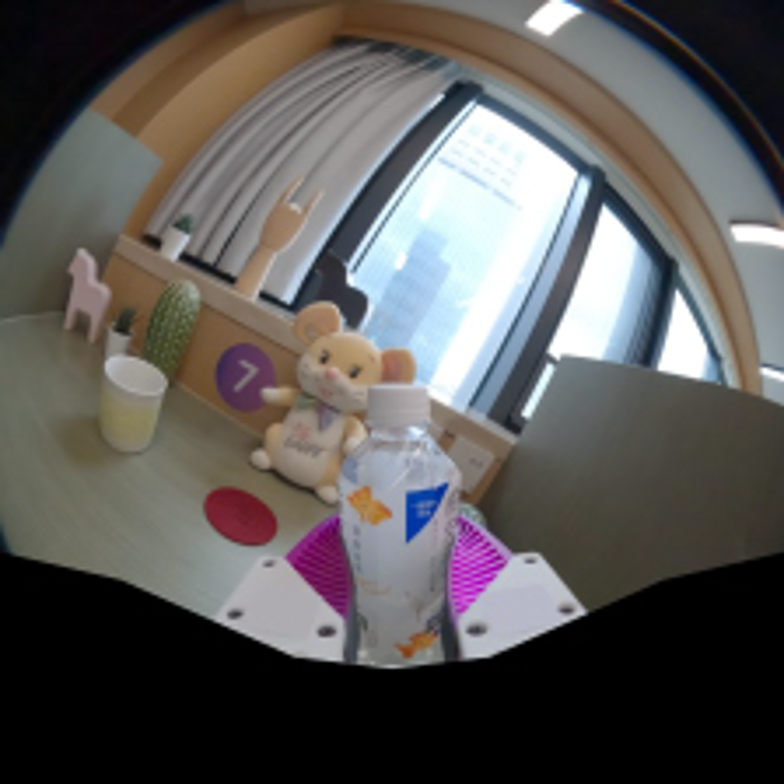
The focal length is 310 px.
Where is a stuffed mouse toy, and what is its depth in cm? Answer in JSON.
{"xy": [337, 372], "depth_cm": 39.8}
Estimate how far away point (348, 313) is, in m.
0.537
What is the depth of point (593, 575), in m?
0.242
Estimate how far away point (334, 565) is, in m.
0.097
